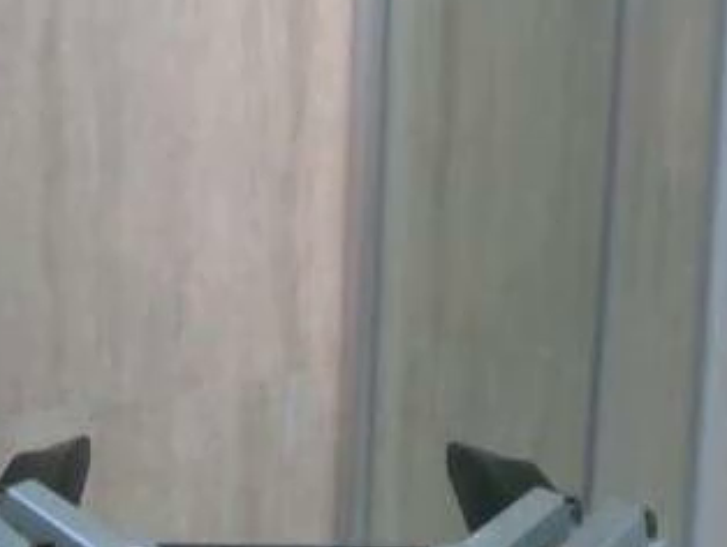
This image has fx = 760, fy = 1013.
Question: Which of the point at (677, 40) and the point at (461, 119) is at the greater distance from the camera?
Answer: That would be the point at (461, 119).

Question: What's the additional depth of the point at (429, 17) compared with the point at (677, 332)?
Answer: Looks like 21.2 centimetres.

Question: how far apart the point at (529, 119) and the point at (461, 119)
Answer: Best guess: 9.9 centimetres.

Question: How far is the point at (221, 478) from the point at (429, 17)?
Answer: My estimate is 49.8 centimetres.

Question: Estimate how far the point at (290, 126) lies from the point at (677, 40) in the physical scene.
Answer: The distance is about 43.9 centimetres.

